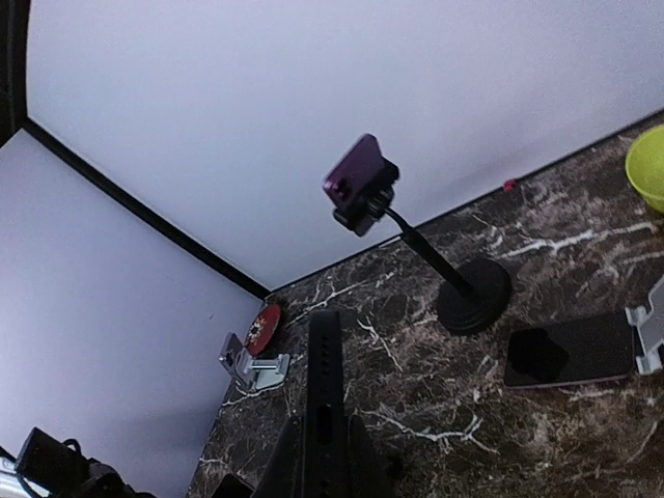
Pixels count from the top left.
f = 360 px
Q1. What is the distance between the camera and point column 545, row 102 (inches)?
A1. It's roughly 16 inches from the lens.

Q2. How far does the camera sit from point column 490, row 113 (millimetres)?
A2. Approximately 457 millimetres.

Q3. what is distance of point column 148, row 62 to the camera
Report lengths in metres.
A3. About 0.55 metres.

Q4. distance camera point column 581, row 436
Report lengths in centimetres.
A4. It's roughly 23 centimetres from the lens.

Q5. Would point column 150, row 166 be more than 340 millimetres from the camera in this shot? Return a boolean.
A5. True

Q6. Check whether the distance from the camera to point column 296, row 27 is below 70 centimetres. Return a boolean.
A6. True

